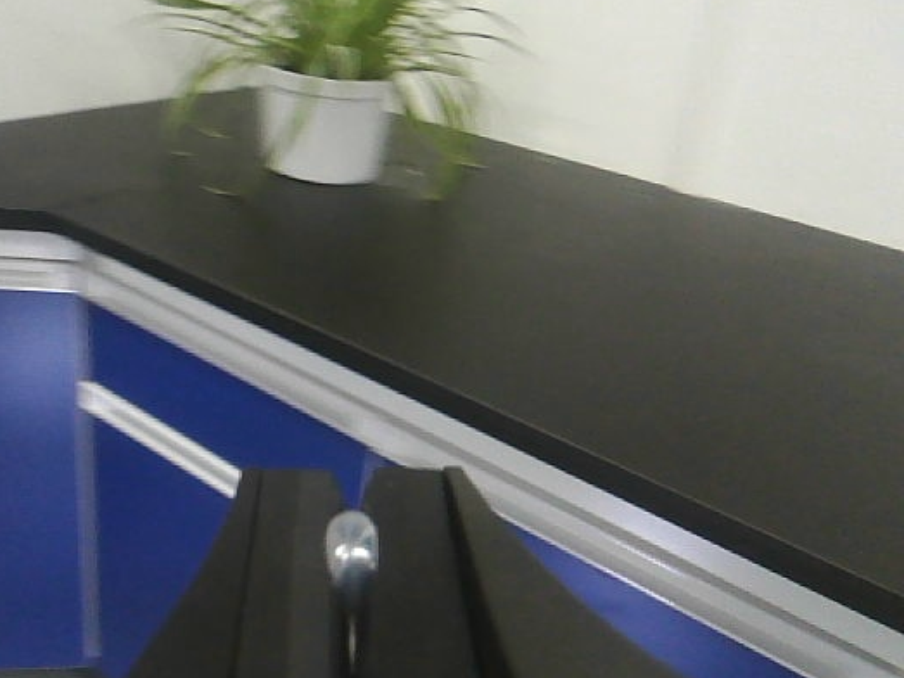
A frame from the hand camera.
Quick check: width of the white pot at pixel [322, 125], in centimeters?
15.8
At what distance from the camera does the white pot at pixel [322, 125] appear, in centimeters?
101.4
